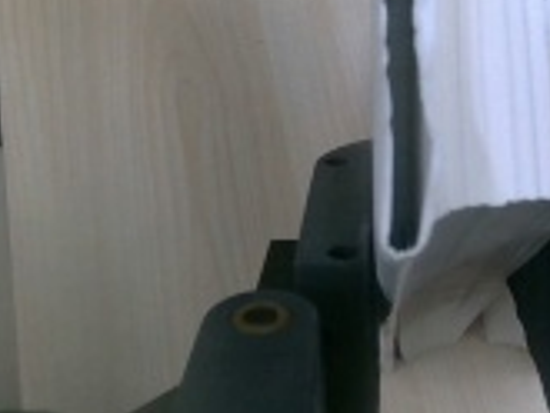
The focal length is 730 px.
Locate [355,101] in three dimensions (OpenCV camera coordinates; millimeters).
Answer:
(32, -42, 284)

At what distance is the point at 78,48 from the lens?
305 mm

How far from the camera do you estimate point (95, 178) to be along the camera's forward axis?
290mm

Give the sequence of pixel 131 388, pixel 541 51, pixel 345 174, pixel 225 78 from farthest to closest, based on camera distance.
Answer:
1. pixel 225 78
2. pixel 131 388
3. pixel 345 174
4. pixel 541 51

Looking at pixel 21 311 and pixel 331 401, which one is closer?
pixel 331 401

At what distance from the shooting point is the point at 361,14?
0.964 feet

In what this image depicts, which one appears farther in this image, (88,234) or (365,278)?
(88,234)

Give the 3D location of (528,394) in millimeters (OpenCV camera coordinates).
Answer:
(89, 66, 248)

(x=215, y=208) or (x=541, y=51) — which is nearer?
(x=541, y=51)

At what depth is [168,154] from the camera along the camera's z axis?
28.8 cm

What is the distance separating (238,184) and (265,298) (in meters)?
0.207

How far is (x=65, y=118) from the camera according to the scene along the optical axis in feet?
0.977

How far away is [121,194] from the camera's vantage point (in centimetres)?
28.6

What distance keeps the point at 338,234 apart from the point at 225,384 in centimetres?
2.6

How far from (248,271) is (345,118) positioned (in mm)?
70

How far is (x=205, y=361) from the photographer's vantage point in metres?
0.067

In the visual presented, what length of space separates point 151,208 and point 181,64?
0.060m

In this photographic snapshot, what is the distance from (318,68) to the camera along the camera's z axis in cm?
29.0

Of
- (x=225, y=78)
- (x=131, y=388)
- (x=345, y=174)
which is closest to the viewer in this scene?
(x=345, y=174)

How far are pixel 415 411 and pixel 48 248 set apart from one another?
0.147 metres

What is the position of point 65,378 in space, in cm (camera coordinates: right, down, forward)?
(-7.2, 6.0, 27.2)

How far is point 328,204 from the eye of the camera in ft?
0.297
